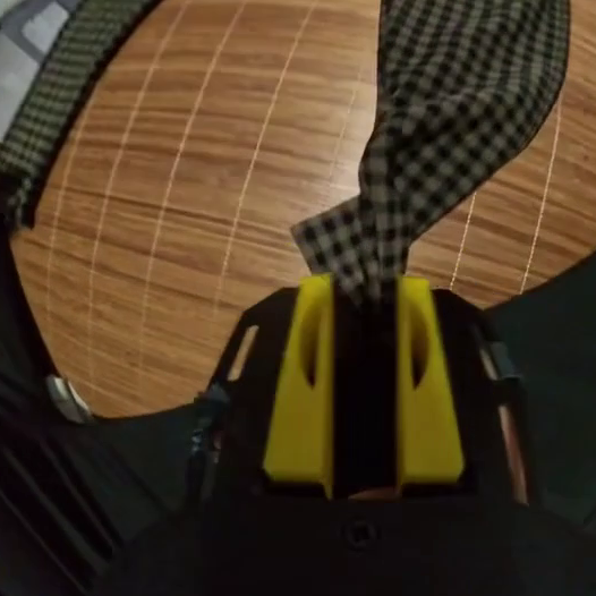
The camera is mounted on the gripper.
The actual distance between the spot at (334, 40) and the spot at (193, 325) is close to 27.7 cm.
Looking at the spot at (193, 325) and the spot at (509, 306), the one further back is the spot at (193, 325).
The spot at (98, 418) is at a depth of 31.7 cm.
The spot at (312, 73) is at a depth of 23.2 cm.
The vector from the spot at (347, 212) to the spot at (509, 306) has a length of 15.0 cm.
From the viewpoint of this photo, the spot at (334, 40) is 22.5 cm away.
